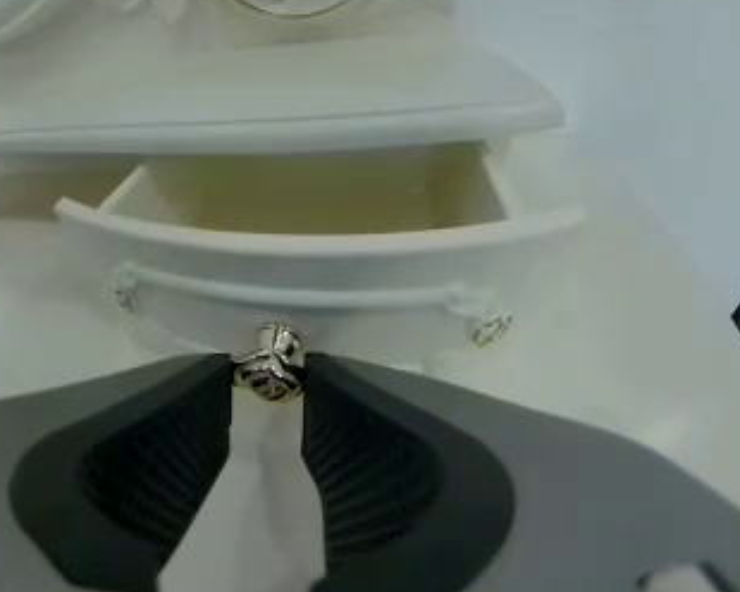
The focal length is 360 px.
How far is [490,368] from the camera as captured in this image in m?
0.175

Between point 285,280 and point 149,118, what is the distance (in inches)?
3.68

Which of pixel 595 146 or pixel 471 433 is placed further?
pixel 595 146

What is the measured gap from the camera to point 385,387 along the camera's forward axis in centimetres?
9.5

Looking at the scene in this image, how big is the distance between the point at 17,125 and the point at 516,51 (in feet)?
1.110

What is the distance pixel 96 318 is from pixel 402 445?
191 millimetres

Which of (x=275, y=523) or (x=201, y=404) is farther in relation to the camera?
(x=275, y=523)

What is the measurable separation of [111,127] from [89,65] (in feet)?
0.565

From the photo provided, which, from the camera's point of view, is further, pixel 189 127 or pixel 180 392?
pixel 189 127

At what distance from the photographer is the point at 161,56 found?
0.194 m

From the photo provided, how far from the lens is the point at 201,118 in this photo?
0.114m

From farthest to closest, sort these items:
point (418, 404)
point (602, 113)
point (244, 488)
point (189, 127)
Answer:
point (602, 113) > point (244, 488) > point (189, 127) > point (418, 404)

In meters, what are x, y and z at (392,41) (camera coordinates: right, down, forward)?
(0.022, -0.153, 0.190)

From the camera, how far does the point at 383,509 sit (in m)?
0.083

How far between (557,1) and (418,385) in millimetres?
275

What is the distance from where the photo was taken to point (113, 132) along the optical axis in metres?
0.114

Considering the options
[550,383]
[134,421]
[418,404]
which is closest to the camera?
[134,421]

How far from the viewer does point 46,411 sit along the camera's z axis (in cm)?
5.7

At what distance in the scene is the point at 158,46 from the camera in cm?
18.9

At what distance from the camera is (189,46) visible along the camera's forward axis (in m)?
0.192

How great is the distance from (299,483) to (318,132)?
132 mm

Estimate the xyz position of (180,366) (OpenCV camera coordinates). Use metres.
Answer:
(-0.051, 0.022, 0.093)

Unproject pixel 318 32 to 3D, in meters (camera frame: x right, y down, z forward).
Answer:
(-0.026, -0.170, 0.193)
